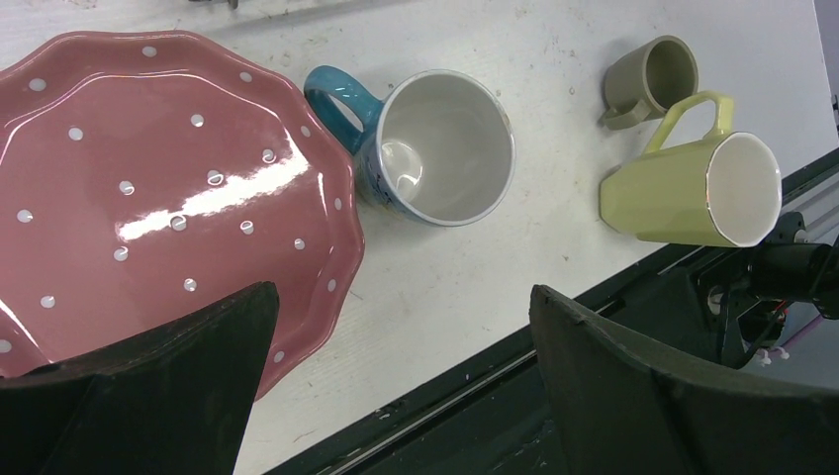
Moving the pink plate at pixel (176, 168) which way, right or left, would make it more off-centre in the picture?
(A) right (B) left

B

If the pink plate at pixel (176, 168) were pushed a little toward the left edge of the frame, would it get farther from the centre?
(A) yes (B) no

A

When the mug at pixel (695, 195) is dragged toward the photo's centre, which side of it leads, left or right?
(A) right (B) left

B

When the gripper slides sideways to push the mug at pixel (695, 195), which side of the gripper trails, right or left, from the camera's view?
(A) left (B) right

A

